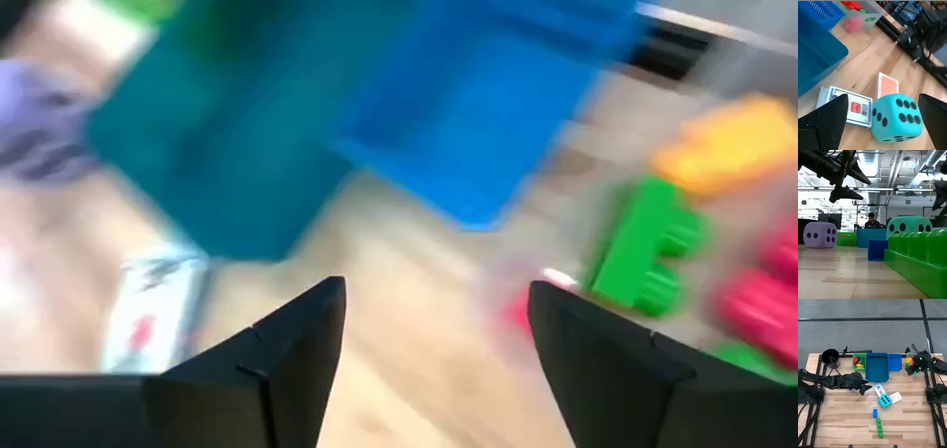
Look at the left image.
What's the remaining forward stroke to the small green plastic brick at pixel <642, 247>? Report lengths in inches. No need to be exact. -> 3 inches
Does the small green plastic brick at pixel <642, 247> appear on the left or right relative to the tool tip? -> right
